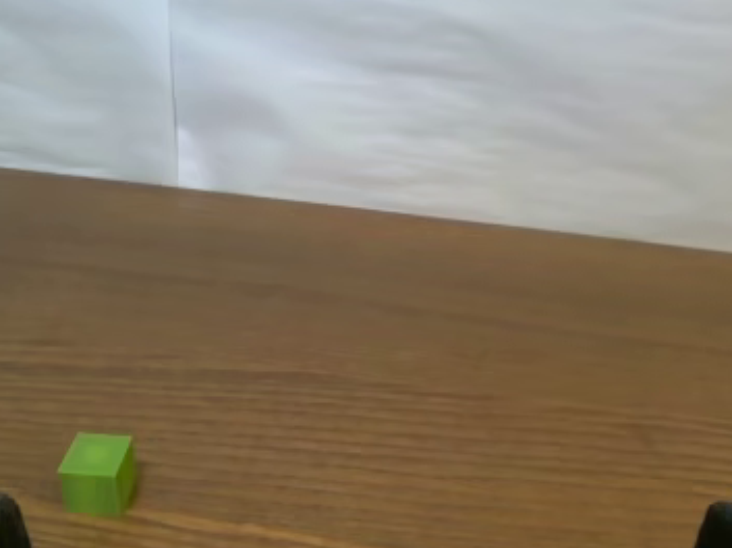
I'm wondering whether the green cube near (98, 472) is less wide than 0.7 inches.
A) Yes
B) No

B

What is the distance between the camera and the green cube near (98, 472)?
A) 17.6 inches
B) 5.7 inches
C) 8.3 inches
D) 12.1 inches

D

